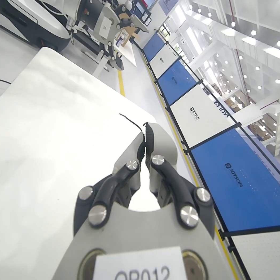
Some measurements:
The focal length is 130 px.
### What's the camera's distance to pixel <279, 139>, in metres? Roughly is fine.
4.81m

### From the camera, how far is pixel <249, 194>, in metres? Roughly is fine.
1.68m

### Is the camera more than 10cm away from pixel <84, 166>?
yep

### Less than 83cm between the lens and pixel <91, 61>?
nope

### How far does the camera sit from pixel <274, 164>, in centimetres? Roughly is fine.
160cm

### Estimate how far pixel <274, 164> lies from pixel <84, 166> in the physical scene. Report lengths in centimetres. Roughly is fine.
246cm

